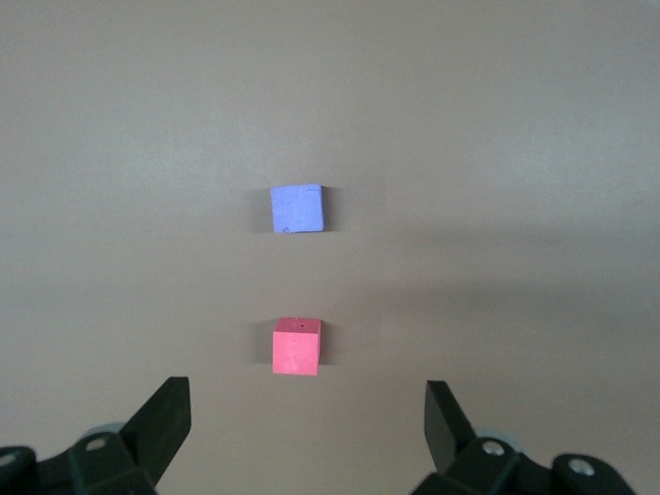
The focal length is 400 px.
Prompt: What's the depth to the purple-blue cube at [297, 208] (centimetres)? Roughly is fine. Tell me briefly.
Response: 50 cm.

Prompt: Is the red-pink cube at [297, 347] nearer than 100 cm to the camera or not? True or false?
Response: True

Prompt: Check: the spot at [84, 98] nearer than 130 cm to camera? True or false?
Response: True

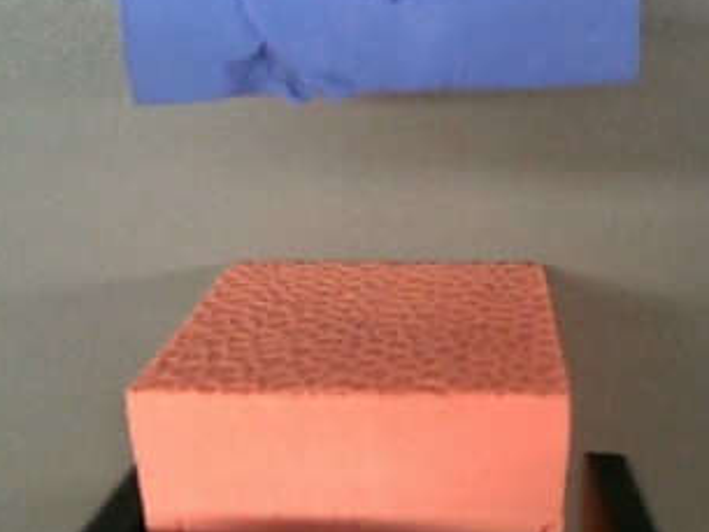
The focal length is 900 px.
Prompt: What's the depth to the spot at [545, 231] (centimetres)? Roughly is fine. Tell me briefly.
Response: 17 cm.

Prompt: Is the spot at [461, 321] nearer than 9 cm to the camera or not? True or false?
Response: False

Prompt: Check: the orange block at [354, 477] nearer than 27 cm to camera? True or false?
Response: True

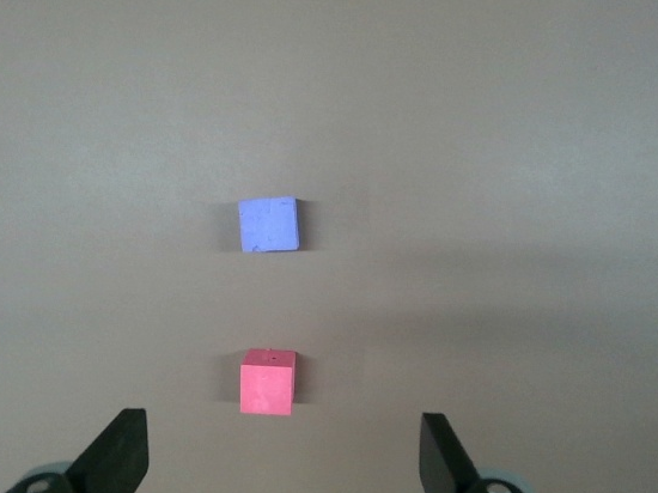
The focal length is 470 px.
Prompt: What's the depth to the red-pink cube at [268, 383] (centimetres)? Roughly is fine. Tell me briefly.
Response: 53 cm.

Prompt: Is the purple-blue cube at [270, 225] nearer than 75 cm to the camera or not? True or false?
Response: True

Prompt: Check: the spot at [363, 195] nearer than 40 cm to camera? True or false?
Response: False

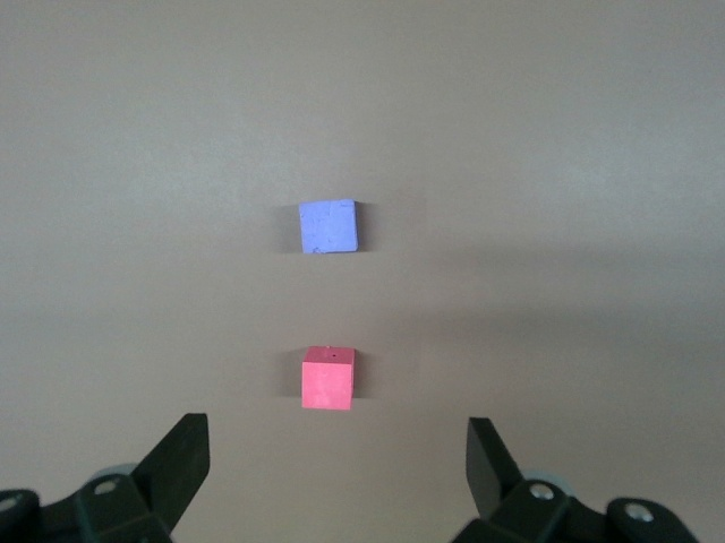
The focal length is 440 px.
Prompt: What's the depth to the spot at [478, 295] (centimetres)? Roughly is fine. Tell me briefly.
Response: 57 cm.

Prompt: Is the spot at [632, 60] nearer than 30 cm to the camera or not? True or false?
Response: False

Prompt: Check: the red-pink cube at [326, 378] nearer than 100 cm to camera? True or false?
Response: True

